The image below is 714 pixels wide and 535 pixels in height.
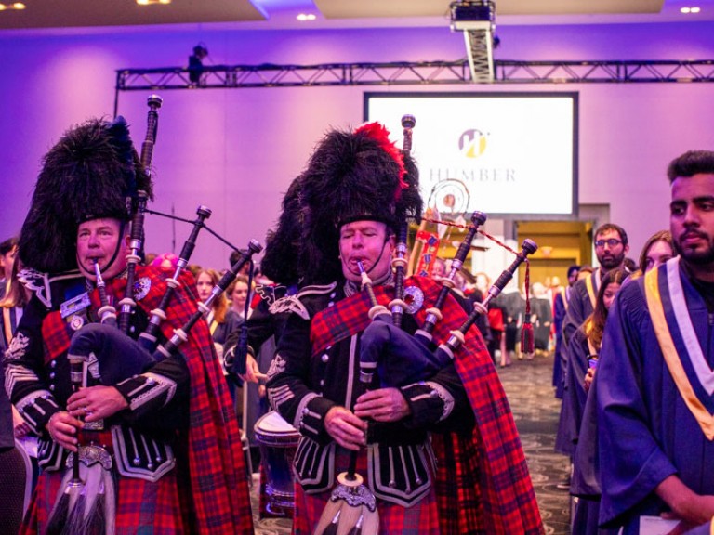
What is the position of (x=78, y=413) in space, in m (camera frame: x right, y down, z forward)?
(-0.80, 0.42, 2.63)

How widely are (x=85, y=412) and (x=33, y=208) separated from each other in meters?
0.78

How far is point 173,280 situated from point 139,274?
14cm

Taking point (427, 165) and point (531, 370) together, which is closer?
point (427, 165)

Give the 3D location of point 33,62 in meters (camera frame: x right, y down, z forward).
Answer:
(-5.18, -3.28, 14.59)

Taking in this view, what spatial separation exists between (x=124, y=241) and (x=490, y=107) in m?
9.39

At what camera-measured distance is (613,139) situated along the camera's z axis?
14000 mm

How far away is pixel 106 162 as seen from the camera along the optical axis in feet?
9.82

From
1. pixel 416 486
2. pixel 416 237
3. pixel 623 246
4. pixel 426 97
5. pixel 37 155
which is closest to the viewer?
pixel 416 486

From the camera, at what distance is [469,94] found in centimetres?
1173

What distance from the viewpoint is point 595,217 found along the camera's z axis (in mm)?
14234

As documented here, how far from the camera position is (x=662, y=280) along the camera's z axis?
2.34m

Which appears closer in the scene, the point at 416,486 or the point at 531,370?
the point at 416,486

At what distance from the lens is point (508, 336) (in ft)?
54.0

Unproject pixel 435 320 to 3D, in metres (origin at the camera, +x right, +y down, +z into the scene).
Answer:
(0.23, 0.16, 2.65)

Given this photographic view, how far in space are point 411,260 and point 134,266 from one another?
2.30 metres

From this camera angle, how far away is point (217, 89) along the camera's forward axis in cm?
1439

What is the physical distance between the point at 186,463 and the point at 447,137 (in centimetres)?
937

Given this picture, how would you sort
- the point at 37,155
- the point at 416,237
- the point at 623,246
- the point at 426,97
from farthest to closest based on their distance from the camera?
the point at 37,155 → the point at 426,97 → the point at 623,246 → the point at 416,237

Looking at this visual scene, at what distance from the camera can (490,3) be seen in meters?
10.1

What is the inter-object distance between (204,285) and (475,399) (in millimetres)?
4313

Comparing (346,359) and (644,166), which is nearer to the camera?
(346,359)

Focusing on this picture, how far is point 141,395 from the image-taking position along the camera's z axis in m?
2.68
